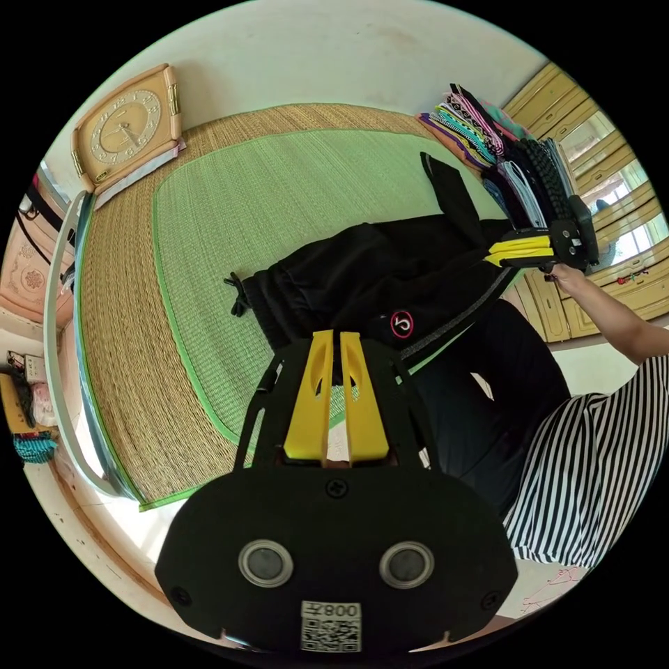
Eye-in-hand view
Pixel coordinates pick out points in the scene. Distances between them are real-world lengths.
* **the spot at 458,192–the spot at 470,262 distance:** 32.1 cm.
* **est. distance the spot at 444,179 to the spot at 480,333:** 52.9 cm.
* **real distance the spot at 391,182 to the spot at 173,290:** 57.4 cm.
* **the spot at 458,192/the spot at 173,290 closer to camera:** The spot at 173,290.
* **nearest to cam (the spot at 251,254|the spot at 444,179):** The spot at 251,254.
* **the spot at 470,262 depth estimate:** 39.8 cm.
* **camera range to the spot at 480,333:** 42.4 cm.
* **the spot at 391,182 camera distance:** 41.9 cm.
